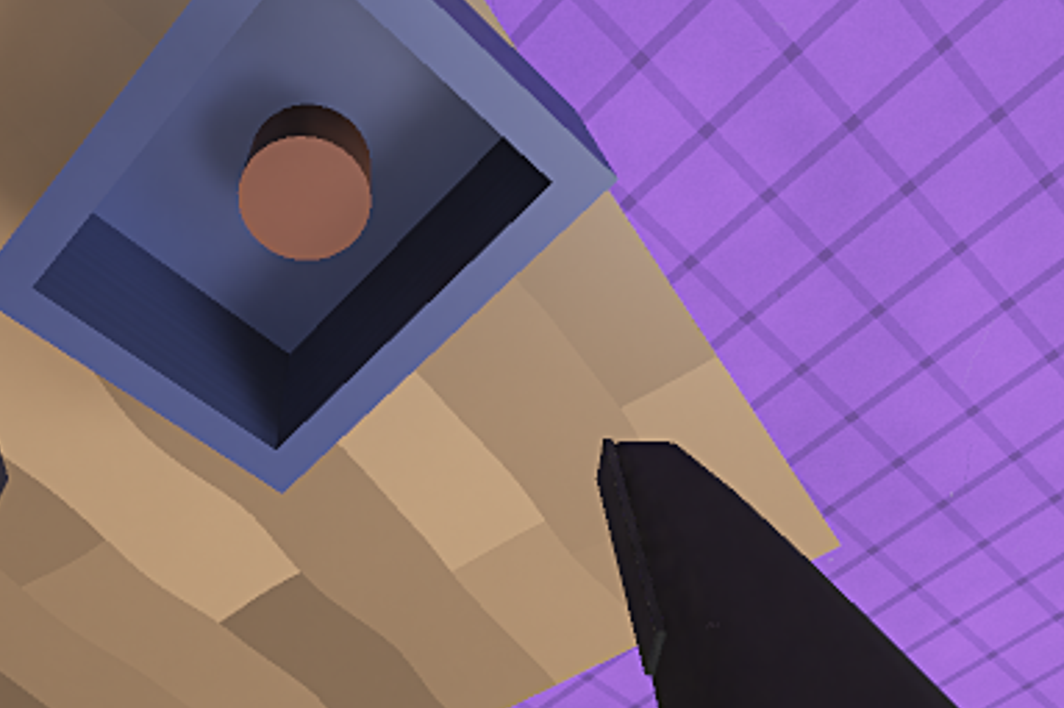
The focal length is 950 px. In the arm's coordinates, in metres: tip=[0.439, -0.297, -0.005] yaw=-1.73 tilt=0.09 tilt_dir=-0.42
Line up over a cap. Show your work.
Cap: at (306, 184)
Where the gripper would land: (329, 186)
Gap right in the image ~ -0.004 m
Gap up in the image ~ 0.000 m
Image right, in the arm's axes = (cos(yaw), sin(yaw)) = (cos(-1.73), sin(-1.73)) = (-0.159, -0.987)
Image up, in the arm's axes = (-sin(yaw), cos(yaw)) = (0.987, -0.159)
Move = gap right * image right + gap up * image up = -0.004 * (-0.159, -0.987) + 0.000 * (0.987, -0.159) = (0.001, 0.004) m
Goal = tip + move = (0.439, -0.297) + (0.001, 0.004) = (0.440, -0.293) m
Distance to move = sqrt(0.001**2 + 0.004**2) = 0.004 m
Already lined up (within 0.02 m)? 0.004 < 0.02, so yes
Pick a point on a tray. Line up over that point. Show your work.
Tray: at (184, 240)
Where the gripper would land: (329, 186)
Gap right in the image ~ -0.032 m
Gap up in the image ~ -0.020 m
Image right, in the arm's axes = (cos(yaw), sin(yaw)) = (cos(-1.73), sin(-1.73)) = (-0.159, -0.987)
Image up, in the arm's axes = (-sin(yaw), cos(yaw)) = (0.987, -0.159)
Move = gap right * image right + gap up * image up = -0.032 * (-0.159, -0.987) + (-0.020) * (0.987, -0.159) = (-0.015, 0.035) m
Goal = tip + move = (0.439, -0.297) + (-0.015, 0.035) = (0.424, -0.262) m
Distance to move = sqrt((-0.015)**2 + 0.035**2) = 0.038 m
Already lined up (within 0.02 m)? 0.038 >= 0.02, so no
